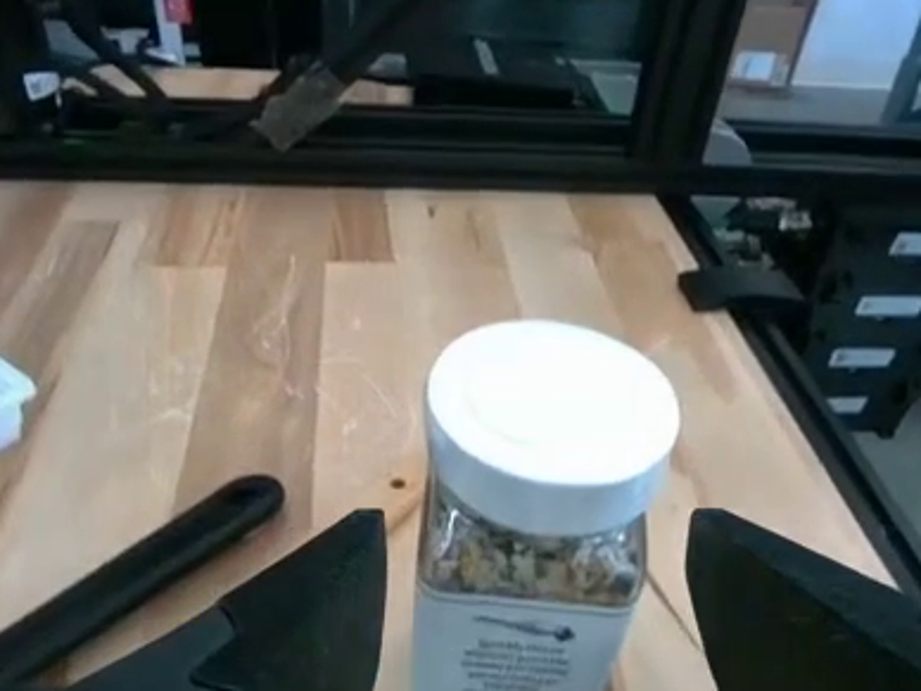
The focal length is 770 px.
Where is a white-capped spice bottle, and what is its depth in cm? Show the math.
Pixel: (549, 402)
Opposite edges: (420, 537), (643, 548)
Size in pixels = sqrt((643 - 420)^2 + (548 - 537)^2) = 223 px
Physical size: about 4.1 cm
Distance from the camera = focal length * physical size / size in pixels = 770 * 4.1 / 223 = 14.2 cm
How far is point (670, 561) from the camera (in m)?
0.25
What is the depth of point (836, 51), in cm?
256.7
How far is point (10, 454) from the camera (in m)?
0.26
